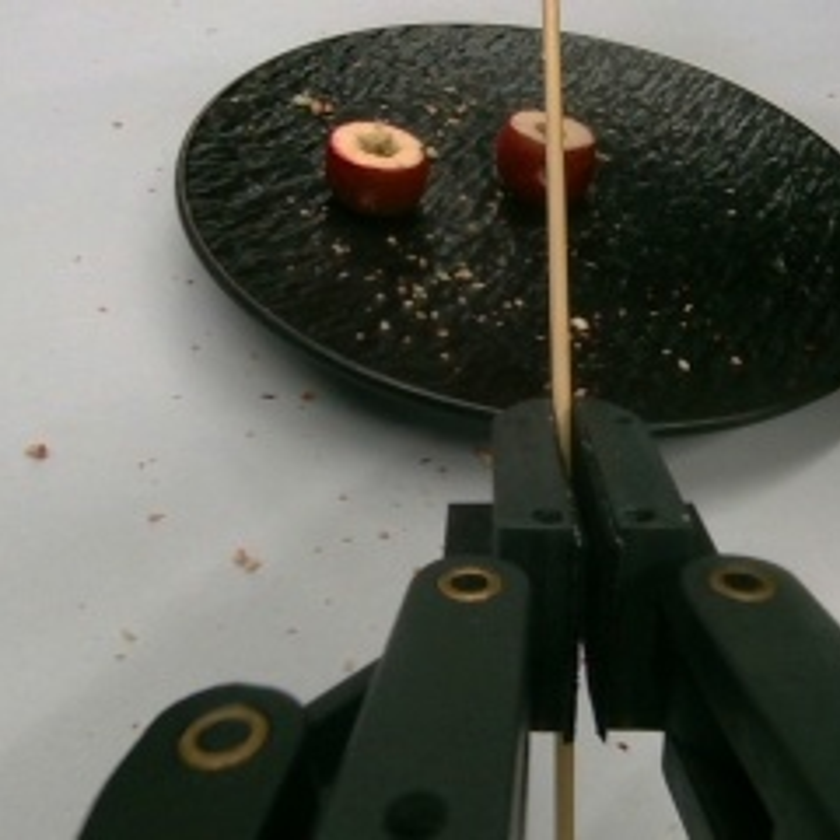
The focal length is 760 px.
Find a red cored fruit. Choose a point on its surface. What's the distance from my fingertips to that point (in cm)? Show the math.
Where the fingertips would meet: at (548, 470), depth ~ 11.4 cm
Red cored fruit: at (376, 166), depth ~ 20.4 cm
Ahead = object depth - fingertip depth = 20.4 - 11.4 = 9.0 cm
Right of the fingertips ~ -3.9 cm
Down from the fingertips ~ -7.6 cm
Total distance = sqrt(ahead**2 + right**2 + down**2) = sqrt(9.0**2 + (-3.9)**2 + (-7.6)**2) = 12.4 cm
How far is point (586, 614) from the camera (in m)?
0.083
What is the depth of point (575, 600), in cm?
7.8
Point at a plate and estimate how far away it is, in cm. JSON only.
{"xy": [736, 260], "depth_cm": 22.6}
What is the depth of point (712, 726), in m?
0.066
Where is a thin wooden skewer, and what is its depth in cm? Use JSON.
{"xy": [561, 435], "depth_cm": 9.8}
